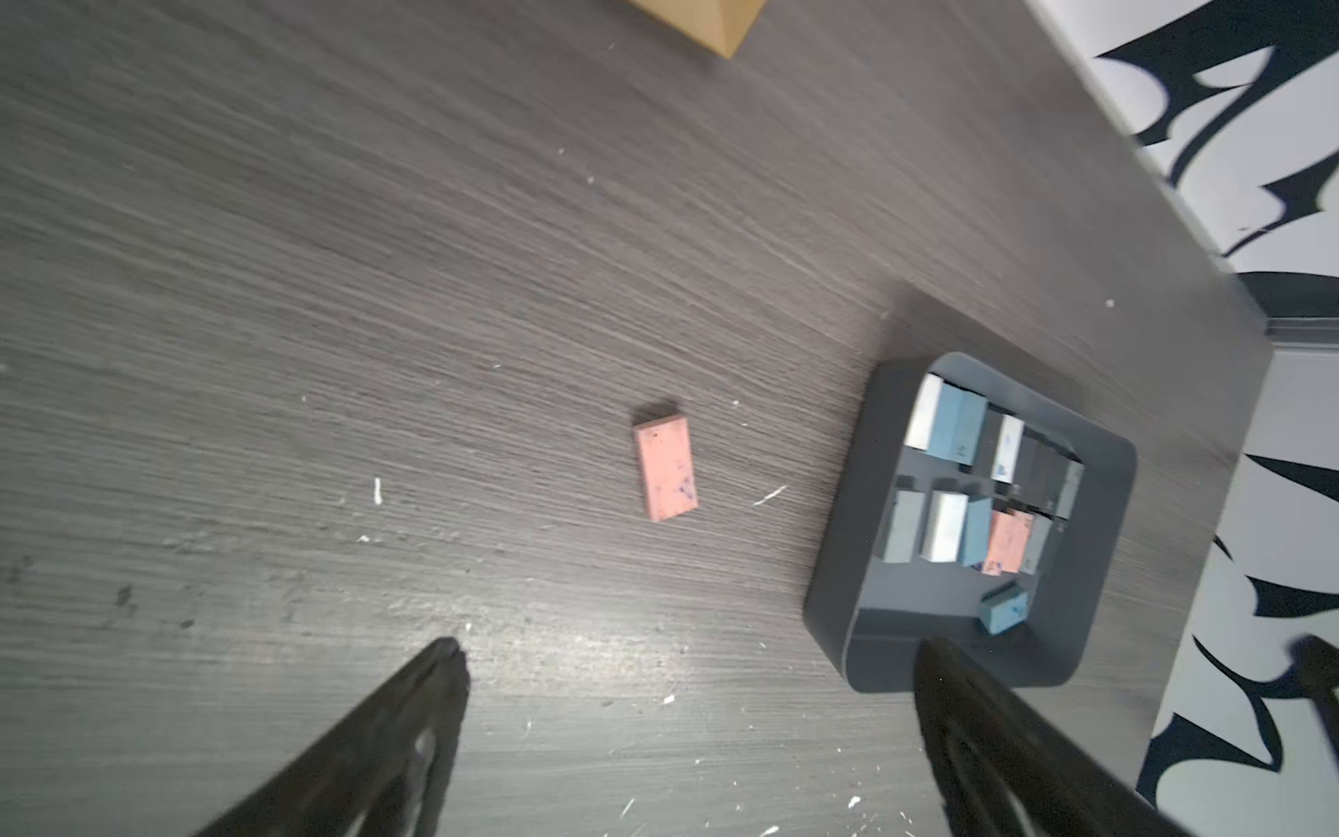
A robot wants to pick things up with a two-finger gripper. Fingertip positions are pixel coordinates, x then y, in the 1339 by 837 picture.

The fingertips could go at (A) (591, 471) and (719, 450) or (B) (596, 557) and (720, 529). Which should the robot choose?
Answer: A

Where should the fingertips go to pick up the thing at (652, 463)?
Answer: [[615, 479], [702, 452]]

